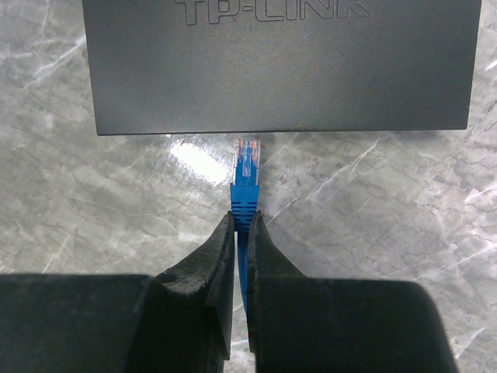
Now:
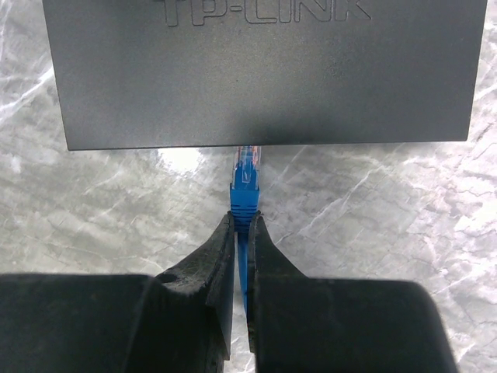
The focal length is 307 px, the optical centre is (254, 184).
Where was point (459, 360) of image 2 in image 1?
[468, 346]
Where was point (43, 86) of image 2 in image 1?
[79, 49]
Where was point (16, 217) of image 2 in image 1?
[45, 170]
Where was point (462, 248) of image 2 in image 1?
[472, 222]
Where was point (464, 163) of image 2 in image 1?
[475, 134]
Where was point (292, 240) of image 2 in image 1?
[300, 205]
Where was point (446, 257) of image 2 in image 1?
[455, 231]
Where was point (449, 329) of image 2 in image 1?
[458, 311]
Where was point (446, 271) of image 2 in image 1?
[456, 246]
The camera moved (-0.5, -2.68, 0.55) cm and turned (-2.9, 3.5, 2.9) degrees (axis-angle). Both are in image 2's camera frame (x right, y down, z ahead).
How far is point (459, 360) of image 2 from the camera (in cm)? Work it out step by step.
In image 1: (468, 346)
Lens distortion: small
Corrected for the turn = (468, 346) rotated by (2.9, -3.5, -2.9) degrees = (444, 311)
Parallax in y = 311 - 360 = -49 px
Pixels from centre = 311 - 184 = 127 px
Depth = (focal length × move down - pixels from centre × move ahead) / parallax = (307 × (-2.68) - 127 × 0.55) / (-49) = (-822.76 - 69.85) / (-49) = -892.61 / (-49) = 18.2 cm
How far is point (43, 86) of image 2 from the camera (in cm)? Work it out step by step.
In image 1: (79, 49)
Lens distortion: small
Corrected for the turn = (79, 49) rotated by (2.9, -3.5, -2.9) degrees = (41, 34)
Parallax in y = 34 - 86 = -52 px
Pixels from centre = 34 - 184 = -150 px
Depth = (focal length × move down - pixels from centre × move ahead) / parallax = (307 × (-2.68) - (-150) × 0.55) / (-52) = (-822.76 - (-82.5)) / (-52) = -740.26 / (-52) = 14.2 cm
